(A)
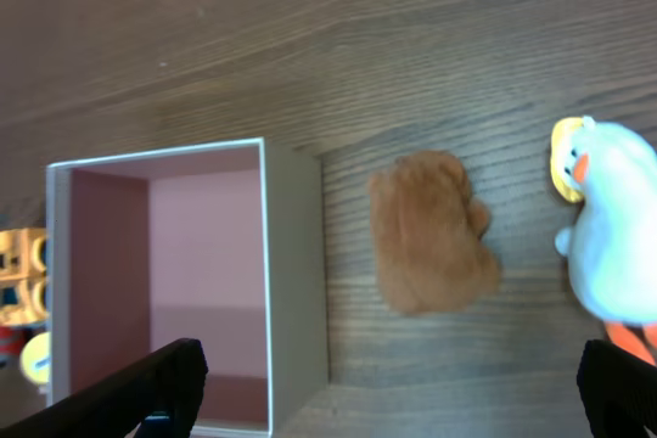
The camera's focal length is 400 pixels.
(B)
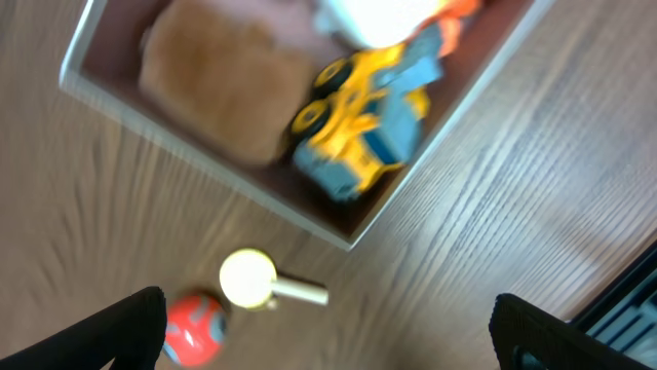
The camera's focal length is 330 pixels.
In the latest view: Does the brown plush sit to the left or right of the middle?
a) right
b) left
b
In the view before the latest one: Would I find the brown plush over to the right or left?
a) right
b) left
a
